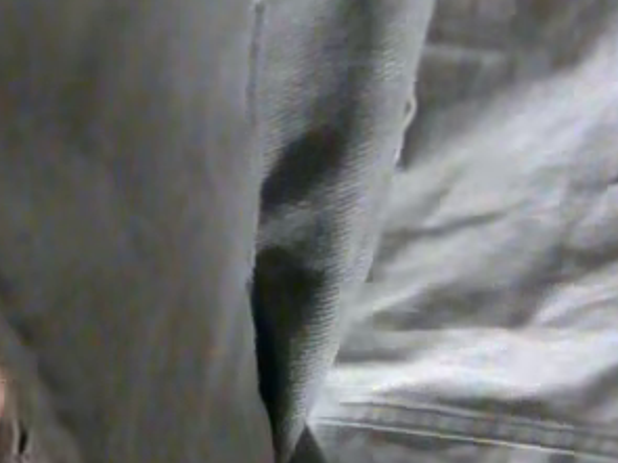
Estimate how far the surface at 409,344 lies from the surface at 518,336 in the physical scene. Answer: 4.6 centimetres
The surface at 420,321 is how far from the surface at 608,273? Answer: 8.0 centimetres
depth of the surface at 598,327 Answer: 29.9 centimetres
